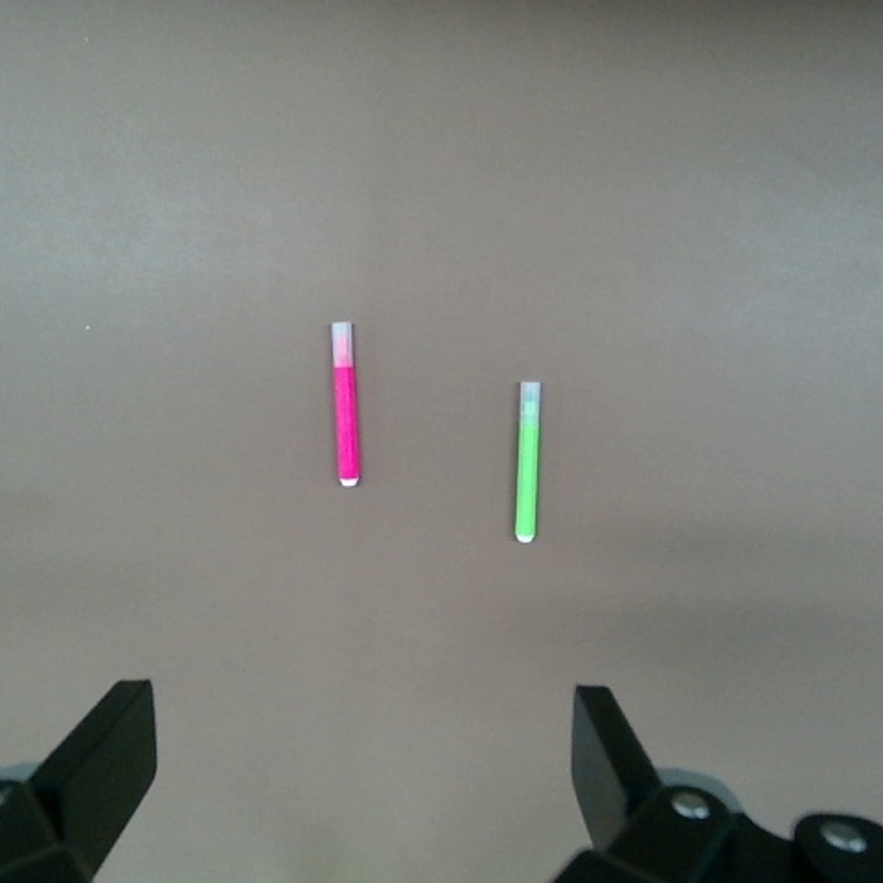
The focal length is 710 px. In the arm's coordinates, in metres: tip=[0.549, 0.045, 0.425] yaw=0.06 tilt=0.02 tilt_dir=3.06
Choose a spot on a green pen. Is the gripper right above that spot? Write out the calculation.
Green pen: at (530, 390)
Spot straight below the gripper: (412, 458)
Offset right in the picture: about 0.095 m
Offset up in the picture: about 0.054 m
Picture right, in the arm's axes = (cos(yaw), sin(yaw)) = (cos(0.06), sin(0.06)) = (0.998, 0.060)
Picture up, in the arm's axes = (-sin(yaw), cos(yaw)) = (-0.060, 0.998)
Move = offset right * picture right + offset up * picture up = 0.095 * (0.998, 0.060) + 0.054 * (-0.060, 0.998) = (0.092, 0.060) m
New position = tip + move = (0.549, 0.045) + (0.092, 0.060) = (0.641, 0.105) m
Distance to move = sqrt(0.092^2 + 0.060^2) = 0.110 m
Lined up (within 0.02 m)? 0.110 >= 0.02, so no
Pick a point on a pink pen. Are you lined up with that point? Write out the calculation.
Pink pen: at (343, 330)
Spot straight below the gripper: (412, 458)
Offset right in the picture: about -0.055 m
Offset up in the picture: about 0.105 m
Picture right, in the arm's axes = (cos(yaw), sin(yaw)) = (cos(0.06), sin(0.06)) = (0.998, 0.060)
Picture up, in the arm's axes = (-sin(yaw), cos(yaw)) = (-0.060, 0.998)
Move = offset right * picture right + offset up * picture up = -0.055 * (0.998, 0.060) + 0.105 * (-0.060, 0.998) = (-0.061, 0.101) m
New position = tip + move = (0.549, 0.045) + (-0.061, 0.101) = (0.488, 0.146) m
Distance to move = sqrt((-0.061)^2 + 0.101^2) = 0.118 m
Lined up (within 0.02 m)? 0.118 >= 0.02, so no
